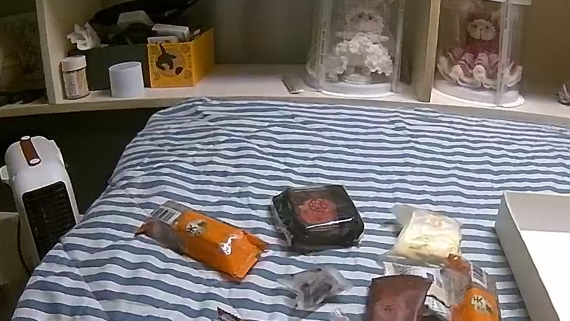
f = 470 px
Could you work out how the striped bed cover @ (x=109, y=283) must move to reach the orange packet @ (x=215, y=243), in terms of the camera's left/right, up/down and forward/back?
right 3.6 in, up 1.4 in, forward 1.4 in
Is the orange packet narrow enough to fit between gripper fingers opened all the way to 0.8 in? Return a boolean.
false
